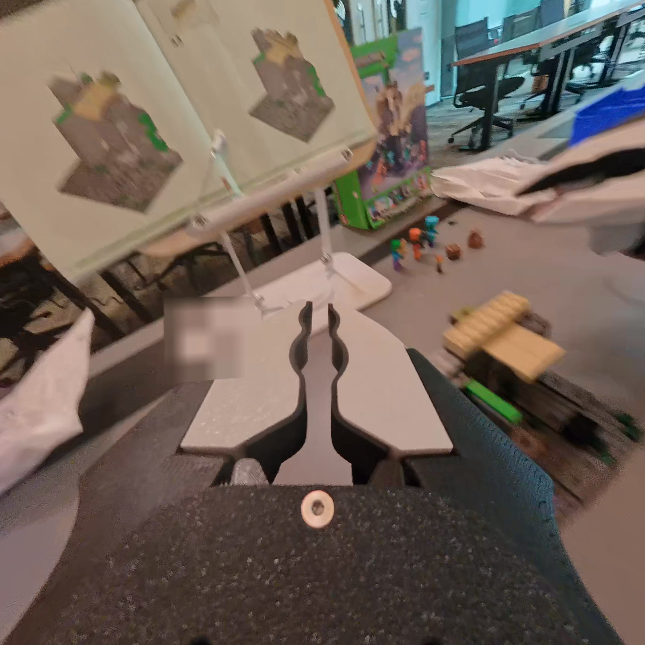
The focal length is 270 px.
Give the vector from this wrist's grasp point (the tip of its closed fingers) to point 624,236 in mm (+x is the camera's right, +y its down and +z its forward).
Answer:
(208, -50, 41)

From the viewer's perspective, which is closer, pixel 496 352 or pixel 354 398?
pixel 354 398

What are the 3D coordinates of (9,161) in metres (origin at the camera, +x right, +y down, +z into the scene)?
(-0.256, -0.132, 0.221)

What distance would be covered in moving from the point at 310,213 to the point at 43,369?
2517mm

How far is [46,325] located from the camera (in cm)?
220.5

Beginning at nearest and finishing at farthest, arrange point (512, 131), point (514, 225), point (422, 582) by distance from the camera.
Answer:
point (422, 582)
point (514, 225)
point (512, 131)

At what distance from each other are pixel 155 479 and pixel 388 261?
1.446 feet

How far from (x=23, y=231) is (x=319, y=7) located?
196.4 centimetres

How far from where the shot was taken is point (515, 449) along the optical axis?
0.064 meters

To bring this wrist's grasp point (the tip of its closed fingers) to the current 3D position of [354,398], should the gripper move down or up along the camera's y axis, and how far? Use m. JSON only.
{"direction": "down", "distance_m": 0.030}

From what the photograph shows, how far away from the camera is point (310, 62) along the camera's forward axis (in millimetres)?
306

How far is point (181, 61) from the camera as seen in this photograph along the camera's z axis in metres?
0.253

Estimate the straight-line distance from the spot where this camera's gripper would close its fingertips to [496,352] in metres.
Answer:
0.123

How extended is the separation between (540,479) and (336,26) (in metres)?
0.487

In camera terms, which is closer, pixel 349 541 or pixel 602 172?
pixel 349 541

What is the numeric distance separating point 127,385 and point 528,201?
65.9 centimetres

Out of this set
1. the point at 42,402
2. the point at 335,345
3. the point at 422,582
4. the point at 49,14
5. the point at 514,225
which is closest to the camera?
the point at 422,582

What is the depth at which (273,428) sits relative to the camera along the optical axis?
0.067m

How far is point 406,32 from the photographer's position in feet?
1.417

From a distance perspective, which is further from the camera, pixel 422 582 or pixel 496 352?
pixel 496 352

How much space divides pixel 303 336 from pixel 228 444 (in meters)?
0.046

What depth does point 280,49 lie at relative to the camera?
0.291m

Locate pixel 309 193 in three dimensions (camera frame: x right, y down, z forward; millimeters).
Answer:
(-140, -1434, 3013)

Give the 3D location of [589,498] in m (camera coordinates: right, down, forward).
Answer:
(0.176, 0.116, 0.179)

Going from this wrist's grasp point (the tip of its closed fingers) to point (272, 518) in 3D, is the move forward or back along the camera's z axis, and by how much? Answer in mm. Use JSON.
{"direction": "back", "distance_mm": 96}

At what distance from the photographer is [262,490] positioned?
0.169 ft

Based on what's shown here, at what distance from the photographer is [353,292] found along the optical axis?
406 mm
